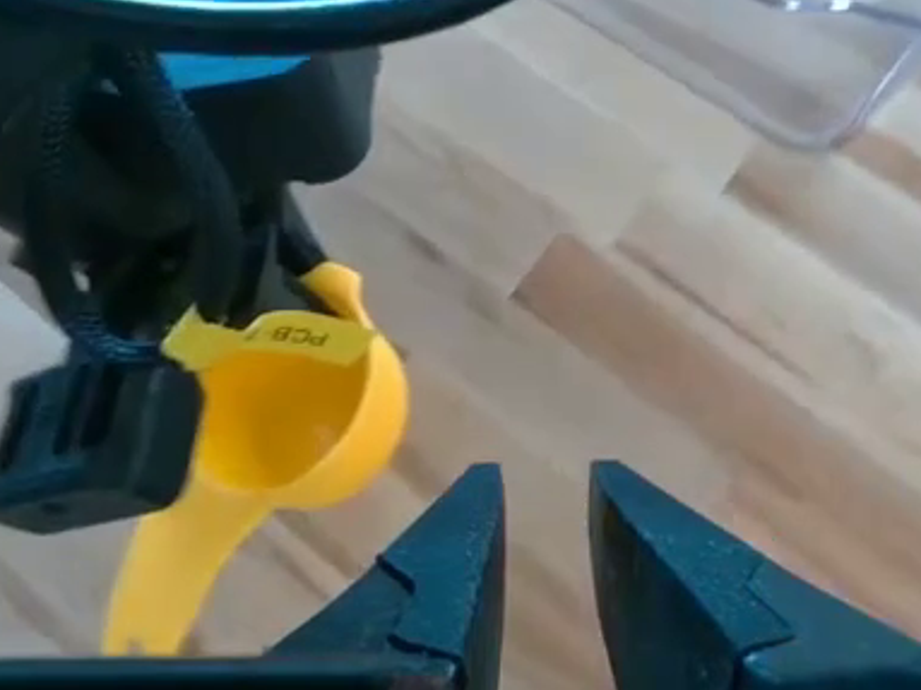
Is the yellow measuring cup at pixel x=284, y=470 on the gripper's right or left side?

left

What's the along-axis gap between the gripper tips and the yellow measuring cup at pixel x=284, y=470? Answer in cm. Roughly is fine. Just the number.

12

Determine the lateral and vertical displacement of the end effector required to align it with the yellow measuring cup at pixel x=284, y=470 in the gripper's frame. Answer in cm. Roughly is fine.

left by 7, down by 6

